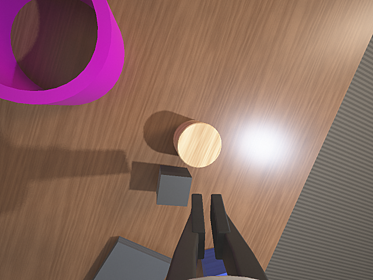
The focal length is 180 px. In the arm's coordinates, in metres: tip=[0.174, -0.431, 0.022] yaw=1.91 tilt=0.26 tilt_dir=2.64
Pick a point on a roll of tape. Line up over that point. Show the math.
Roll of tape: at (80, 87)
Where the gripper would land: (187, 171)
Error right in the picture ≈ -0.075 m
Error up in the picture ≈ 0.073 m
Picture right, in the arm's axes = (cos(yaw), sin(yaw)) = (cos(1.91), sin(1.91)) = (-0.333, 0.943)
Picture up, in the arm's axes = (-sin(yaw), cos(yaw)) = (-0.943, -0.333)
Move = error right × picture right + error up × picture up = -0.075 × (-0.333, 0.943) + 0.073 × (-0.943, -0.333) = (-0.044, -0.095) m
Goal = tip + move = (0.174, -0.431) + (-0.044, -0.095) = (0.130, -0.526) m
Length of the move = √((-0.044)² + (-0.095)²) = 0.105 m
Lined up to begin with (within 0.02 m)? 0.105 ≥ 0.02, so no
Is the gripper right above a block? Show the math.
Block: at (173, 186)
Where the gripper would land: (187, 171)
Error right in the picture ≈ -0.018 m
Error up in the picture ≈ -0.003 m
Picture right, in the arm's axes = (cos(yaw), sin(yaw)) = (cos(1.91), sin(1.91)) = (-0.333, 0.943)
Picture up, in the arm's axes = (-sin(yaw), cos(yaw)) = (-0.943, -0.333)
Move = error right × picture right + error up × picture up = -0.018 × (-0.333, 0.943) + (-0.003) × (-0.943, -0.333) = (0.009, -0.016) m
Goal = tip + move = (0.174, -0.431) + (0.009, -0.016) = (0.183, -0.447) m
Length of the move = √(0.009² + (-0.016)²) = 0.018 m
Lined up (within 0.02 m)? 0.018 < 0.02, so yes
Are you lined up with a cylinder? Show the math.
Cylinder: at (197, 144)
Where the gripper would land: (187, 171)
Error right in the picture ≈ 0.002 m
Error up in the picture ≈ 0.033 m
Picture right, in the arm's axes = (cos(yaw), sin(yaw)) = (cos(1.91), sin(1.91)) = (-0.333, 0.943)
Picture up, in the arm's axes = (-sin(yaw), cos(yaw)) = (-0.943, -0.333)
Move = error right × picture right + error up × picture up = 0.002 × (-0.333, 0.943) + 0.033 × (-0.943, -0.333) = (-0.032, -0.009) m
Goal = tip + move = (0.174, -0.431) + (-0.032, -0.009) = (0.142, -0.440) m
Length of the move = √((-0.032)² + (-0.009)²) = 0.033 m
Lined up (within 0.02 m)? 0.033 ≥ 0.02, so no
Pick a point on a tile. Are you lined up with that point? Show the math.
Tile: at (133, 263)
Where the gripper would land: (187, 171)
Error right in the picture ≈ -0.057 m
Error up in the picture ≈ -0.088 m
Picture right, in the arm's axes = (cos(yaw), sin(yaw)) = (cos(1.91), sin(1.91)) = (-0.333, 0.943)
Picture up, in the arm's axes = (-sin(yaw), cos(yaw)) = (-0.943, -0.333)
Move = error right × picture right + error up × picture up = -0.057 × (-0.333, 0.943) + (-0.088) × (-0.943, -0.333) = (0.102, -0.024) m
Goal = tip + move = (0.174, -0.431) + (0.102, -0.024) = (0.276, -0.455) m
Length of the move = √(0.102² + (-0.024)²) = 0.105 m
Lined up (within 0.02 m)? 0.105 ≥ 0.02, so no
